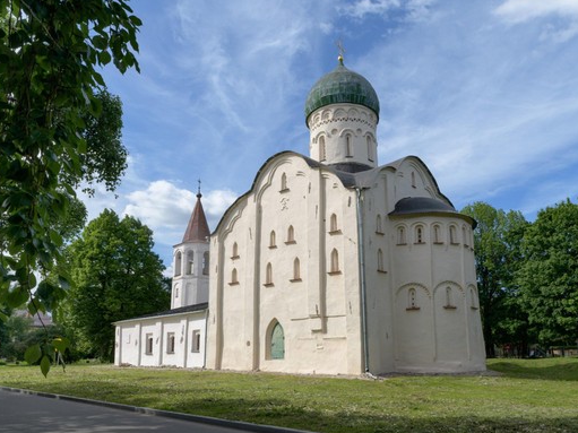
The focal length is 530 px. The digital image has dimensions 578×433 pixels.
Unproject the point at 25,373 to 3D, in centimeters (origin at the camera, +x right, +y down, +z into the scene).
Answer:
(-1420, 848, 2900)

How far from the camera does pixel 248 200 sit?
93.6ft

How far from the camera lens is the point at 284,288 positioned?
25.5m

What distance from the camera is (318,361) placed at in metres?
23.2

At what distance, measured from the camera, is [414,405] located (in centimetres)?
1226

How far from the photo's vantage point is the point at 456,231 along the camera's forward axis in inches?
941

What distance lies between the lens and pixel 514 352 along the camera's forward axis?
53.1 m

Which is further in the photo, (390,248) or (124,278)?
(124,278)

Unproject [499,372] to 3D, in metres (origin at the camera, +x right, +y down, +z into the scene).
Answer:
(9.40, 6.98, 23.32)

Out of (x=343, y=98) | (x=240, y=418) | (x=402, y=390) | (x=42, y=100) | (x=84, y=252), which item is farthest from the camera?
(x=84, y=252)

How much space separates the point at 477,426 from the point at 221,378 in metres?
14.3

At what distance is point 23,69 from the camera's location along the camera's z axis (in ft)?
11.7

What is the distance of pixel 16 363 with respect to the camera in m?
57.9

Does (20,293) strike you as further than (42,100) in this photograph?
No

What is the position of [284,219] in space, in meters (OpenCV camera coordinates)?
(-0.22, 0.17, 26.40)

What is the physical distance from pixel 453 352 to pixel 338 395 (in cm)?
992

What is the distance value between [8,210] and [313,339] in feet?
69.5

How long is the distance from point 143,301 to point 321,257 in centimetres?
2372

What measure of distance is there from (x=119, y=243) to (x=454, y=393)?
3294 centimetres

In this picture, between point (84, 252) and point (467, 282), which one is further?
point (84, 252)

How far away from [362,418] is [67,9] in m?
8.85

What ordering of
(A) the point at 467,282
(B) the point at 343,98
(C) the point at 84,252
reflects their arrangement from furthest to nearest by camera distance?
1. (C) the point at 84,252
2. (B) the point at 343,98
3. (A) the point at 467,282

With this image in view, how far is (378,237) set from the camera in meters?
23.7
